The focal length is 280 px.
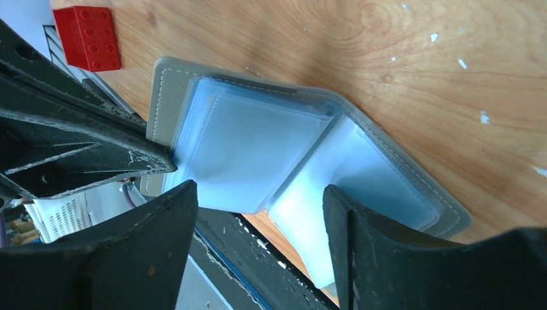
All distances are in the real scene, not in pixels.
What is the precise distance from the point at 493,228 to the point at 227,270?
0.227 metres

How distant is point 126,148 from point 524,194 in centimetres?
16.3

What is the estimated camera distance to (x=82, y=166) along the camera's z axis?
14.5cm

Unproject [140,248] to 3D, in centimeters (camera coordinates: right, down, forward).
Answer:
(-4.0, 3.0, 8.5)

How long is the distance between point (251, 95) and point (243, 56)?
7.3cm

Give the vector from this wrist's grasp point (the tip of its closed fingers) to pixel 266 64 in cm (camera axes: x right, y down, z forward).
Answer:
(0.4, -7.0, 1.5)

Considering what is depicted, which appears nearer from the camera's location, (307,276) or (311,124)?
(311,124)

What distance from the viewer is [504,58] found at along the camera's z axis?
9.1 cm

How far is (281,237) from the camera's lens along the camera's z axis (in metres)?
0.204

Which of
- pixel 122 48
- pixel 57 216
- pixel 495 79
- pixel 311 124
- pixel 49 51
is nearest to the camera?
pixel 495 79

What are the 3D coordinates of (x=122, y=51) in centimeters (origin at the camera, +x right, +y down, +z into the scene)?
(-16.3, -11.2, 30.3)

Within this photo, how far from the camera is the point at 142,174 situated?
14.5 centimetres

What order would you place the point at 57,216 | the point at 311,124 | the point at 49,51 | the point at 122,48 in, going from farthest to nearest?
the point at 57,216, the point at 49,51, the point at 122,48, the point at 311,124

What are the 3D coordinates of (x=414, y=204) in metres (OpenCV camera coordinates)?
(0.061, 0.022, 0.117)

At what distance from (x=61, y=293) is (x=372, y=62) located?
0.129m

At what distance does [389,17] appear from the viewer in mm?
111

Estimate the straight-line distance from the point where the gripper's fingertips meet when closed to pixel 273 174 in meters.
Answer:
0.010

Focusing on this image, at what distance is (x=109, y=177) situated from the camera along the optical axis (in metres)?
0.147

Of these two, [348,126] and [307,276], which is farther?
[307,276]

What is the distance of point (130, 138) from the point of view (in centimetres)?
13.0

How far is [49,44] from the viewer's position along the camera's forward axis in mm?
524

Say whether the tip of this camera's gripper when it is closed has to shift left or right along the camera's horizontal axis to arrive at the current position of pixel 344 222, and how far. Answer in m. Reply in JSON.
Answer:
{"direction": "right", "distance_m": 0.034}

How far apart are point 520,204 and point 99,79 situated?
0.457m

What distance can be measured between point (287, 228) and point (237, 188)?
47 millimetres

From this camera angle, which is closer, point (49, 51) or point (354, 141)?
point (354, 141)

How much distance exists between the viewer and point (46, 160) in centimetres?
13.5

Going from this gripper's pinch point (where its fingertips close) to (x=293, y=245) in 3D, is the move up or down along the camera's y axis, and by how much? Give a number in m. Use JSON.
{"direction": "down", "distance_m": 0.042}
